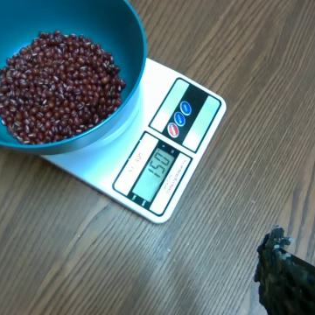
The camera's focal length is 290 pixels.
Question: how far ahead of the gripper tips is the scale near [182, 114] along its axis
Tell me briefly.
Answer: Still 0.214 m.

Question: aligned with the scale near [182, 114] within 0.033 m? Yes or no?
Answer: No

